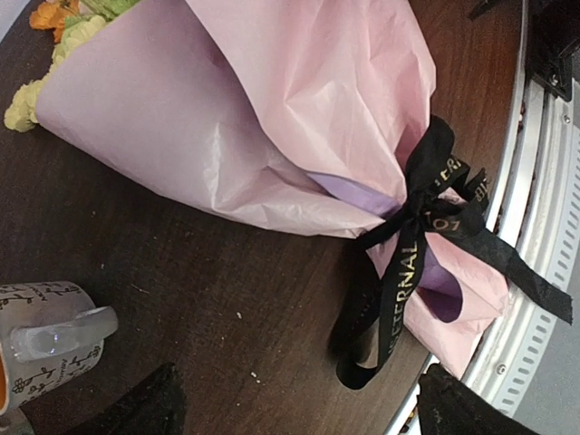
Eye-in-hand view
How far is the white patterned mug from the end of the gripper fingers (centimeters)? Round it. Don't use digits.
fifteen centimetres
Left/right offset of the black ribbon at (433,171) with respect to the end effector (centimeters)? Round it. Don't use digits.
right: eight centimetres
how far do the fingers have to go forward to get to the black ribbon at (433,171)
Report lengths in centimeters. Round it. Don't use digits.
twelve centimetres
